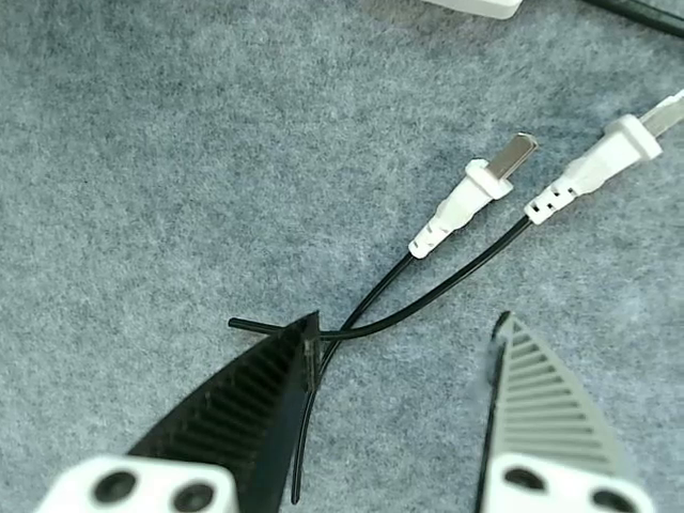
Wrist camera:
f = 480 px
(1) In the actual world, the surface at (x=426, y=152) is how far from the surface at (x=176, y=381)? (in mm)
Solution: About 147 mm, straight-line.
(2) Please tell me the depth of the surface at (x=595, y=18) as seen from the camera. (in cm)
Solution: 14.7 cm, roughly.
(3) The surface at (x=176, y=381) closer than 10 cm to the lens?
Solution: No
